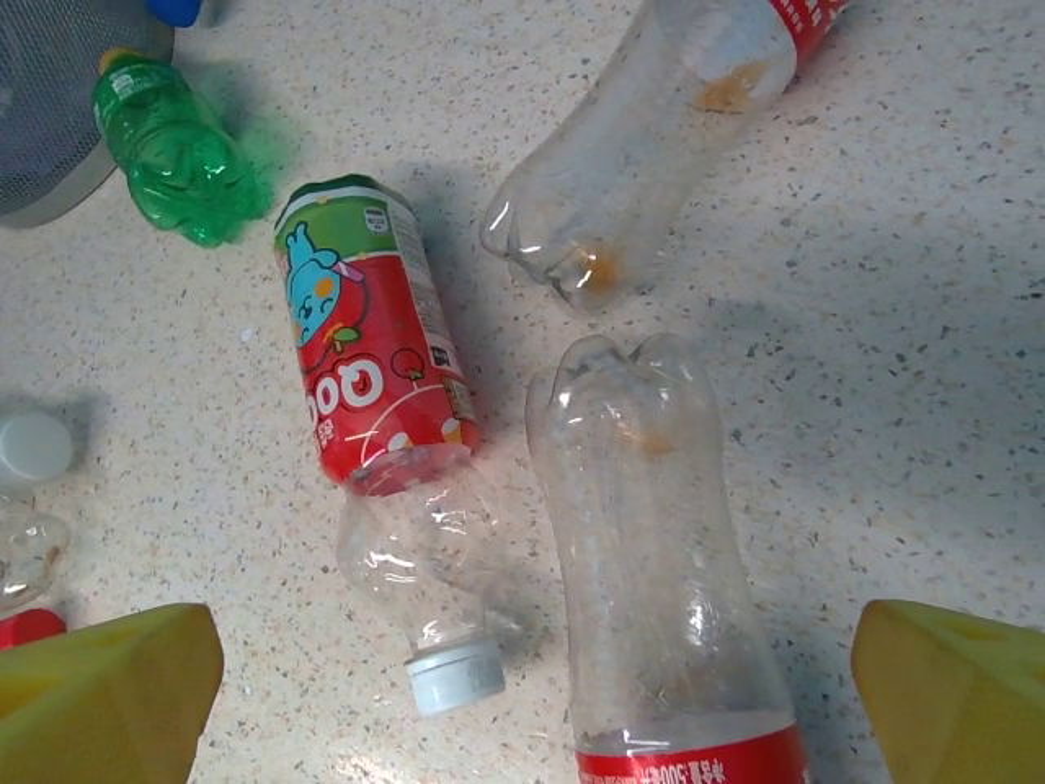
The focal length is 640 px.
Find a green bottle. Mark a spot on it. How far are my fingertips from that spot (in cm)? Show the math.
Where the fingertips would meet: pixel (534, 636), depth ≈ 9.3 cm
Green bottle: pixel (193, 187), depth ≈ 32.5 cm
Ahead = object depth − fingertip depth = 32.5 − 9.3 = 23.2 cm
Right of the fingertips ≈ -17.1 cm
Down from the fingertips ≈ -14.3 cm
Distance = √(ahead² + right² + down²) = √(23.2² + (-17.1)² + (-14.3)²) = 32.2 cm
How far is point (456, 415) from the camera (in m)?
0.230
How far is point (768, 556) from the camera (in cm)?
21.2
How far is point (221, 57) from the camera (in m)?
0.420
